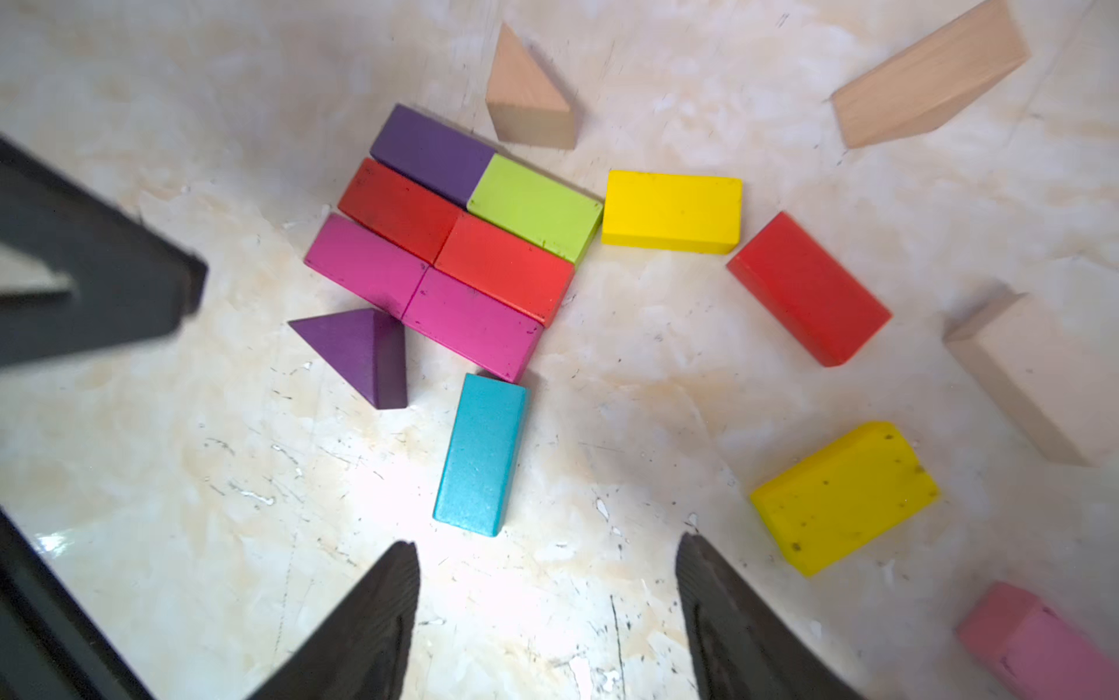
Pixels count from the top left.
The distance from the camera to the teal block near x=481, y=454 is 17.3 cm.
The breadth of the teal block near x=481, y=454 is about 3.1 cm.
